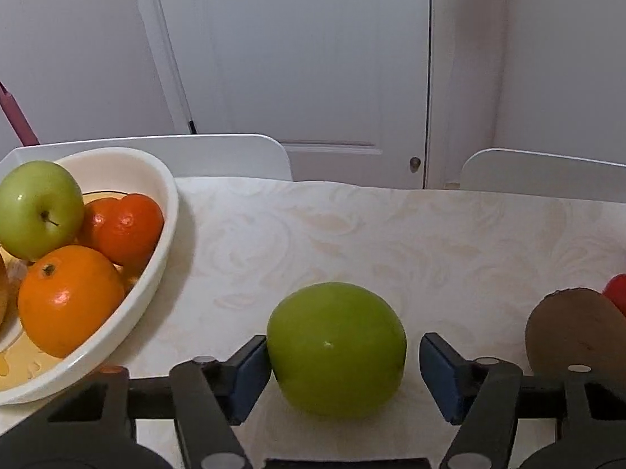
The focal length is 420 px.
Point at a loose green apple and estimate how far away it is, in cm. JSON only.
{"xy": [336, 348], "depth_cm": 12.6}
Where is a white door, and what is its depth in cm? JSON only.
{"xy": [297, 1], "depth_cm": 95.5}
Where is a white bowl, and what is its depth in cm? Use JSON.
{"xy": [151, 253], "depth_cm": 19.6}
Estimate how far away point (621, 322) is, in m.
0.14
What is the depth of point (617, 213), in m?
0.22
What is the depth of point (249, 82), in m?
1.16
